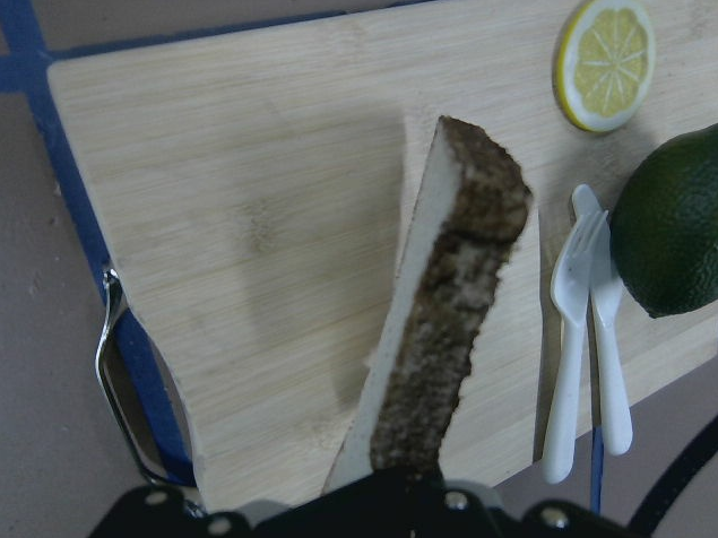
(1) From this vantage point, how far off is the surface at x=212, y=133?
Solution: 173 mm
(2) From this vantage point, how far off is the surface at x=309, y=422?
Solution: 215 mm
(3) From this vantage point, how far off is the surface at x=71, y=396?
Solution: 188 mm
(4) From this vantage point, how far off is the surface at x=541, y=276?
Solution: 261 mm
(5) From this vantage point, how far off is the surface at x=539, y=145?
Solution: 239 mm
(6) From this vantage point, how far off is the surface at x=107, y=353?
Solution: 189 mm
